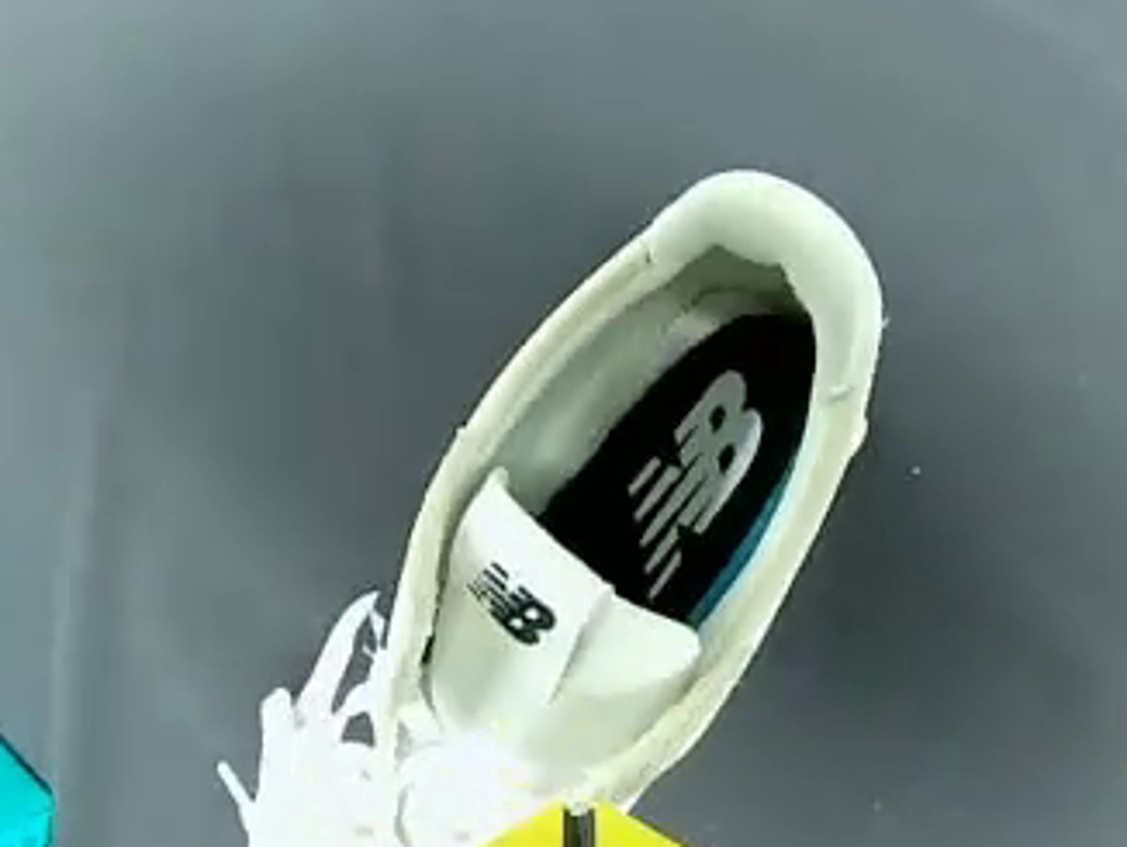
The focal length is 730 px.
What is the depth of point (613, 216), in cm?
23.4
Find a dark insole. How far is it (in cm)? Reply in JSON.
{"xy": [662, 513], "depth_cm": 19.2}
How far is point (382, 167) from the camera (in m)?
0.242
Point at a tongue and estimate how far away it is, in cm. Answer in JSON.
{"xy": [544, 665], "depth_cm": 13.6}
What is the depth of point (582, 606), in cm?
13.1
